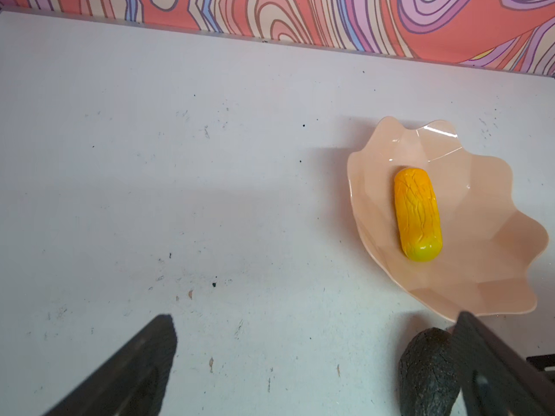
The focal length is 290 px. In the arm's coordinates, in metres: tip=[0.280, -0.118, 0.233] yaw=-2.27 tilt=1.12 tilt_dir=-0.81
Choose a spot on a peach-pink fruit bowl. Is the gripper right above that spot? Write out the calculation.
Peach-pink fruit bowl: pixel (474, 279)
Where the gripper would land: (249, 377)
Error right in the picture ~ 0.251 m
Error up in the picture ~ 0.090 m
Picture right, in the arm's axes = (cos(yaw), sin(yaw)) = (cos(-2.27), sin(-2.27)) = (-0.644, -0.765)
Picture up, in the arm's axes = (-sin(yaw), cos(yaw)) = (0.765, -0.644)
Move = error right * picture right + error up * picture up = 0.251 * (-0.644, -0.765) + 0.090 * (0.765, -0.644) = (-0.093, -0.250) m
New position = tip + move = (0.280, -0.118) + (-0.093, -0.250) = (0.187, -0.368) m
Length of the move = sqrt((-0.093)**2 + (-0.250)**2) = 0.267 m
Lined up (within 0.02 m)? 0.267 >= 0.02, so no
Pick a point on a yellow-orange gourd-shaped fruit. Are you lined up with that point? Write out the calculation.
Yellow-orange gourd-shaped fruit: pixel (417, 209)
Where the gripper would land: (249, 377)
Error right in the picture ~ 0.178 m
Error up in the picture ~ 0.156 m
Picture right, in the arm's axes = (cos(yaw), sin(yaw)) = (cos(-2.27), sin(-2.27)) = (-0.644, -0.765)
Picture up, in the arm's axes = (-sin(yaw), cos(yaw)) = (0.765, -0.644)
Move = error right * picture right + error up * picture up = 0.178 * (-0.644, -0.765) + 0.156 * (0.765, -0.644) = (0.005, -0.237) m
New position = tip + move = (0.280, -0.118) + (0.005, -0.237) = (0.285, -0.355) m
Length of the move = sqrt(0.005**2 + (-0.237)**2) = 0.237 m
Lined up (within 0.02 m)? 0.237 >= 0.02, so no
